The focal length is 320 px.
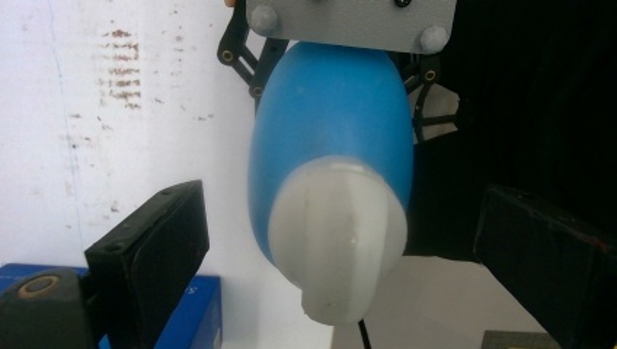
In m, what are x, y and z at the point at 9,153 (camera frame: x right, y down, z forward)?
(-0.305, -0.023, 0.320)

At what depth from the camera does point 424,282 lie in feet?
4.353

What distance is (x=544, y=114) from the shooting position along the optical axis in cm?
35.5

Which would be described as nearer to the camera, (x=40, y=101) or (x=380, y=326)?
(x=40, y=101)

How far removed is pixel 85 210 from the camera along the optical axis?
34.0 cm

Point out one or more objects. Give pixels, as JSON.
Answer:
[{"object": "white cap", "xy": [338, 240]}]

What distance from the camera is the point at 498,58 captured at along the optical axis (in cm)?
41.0

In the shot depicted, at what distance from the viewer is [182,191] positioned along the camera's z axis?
87 millimetres

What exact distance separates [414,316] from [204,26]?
140.8cm

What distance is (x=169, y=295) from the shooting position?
0.248 feet

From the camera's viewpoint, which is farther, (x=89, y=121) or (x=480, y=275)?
(x=480, y=275)

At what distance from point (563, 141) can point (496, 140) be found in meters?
0.090

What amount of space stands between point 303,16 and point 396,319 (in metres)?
1.467

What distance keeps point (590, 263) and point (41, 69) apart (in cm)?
41.2

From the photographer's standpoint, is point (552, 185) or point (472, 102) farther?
point (472, 102)

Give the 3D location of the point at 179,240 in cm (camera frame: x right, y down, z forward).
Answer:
(-3.3, 1.7, 8.0)

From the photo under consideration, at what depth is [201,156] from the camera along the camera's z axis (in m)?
0.336

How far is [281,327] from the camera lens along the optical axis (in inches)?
16.60
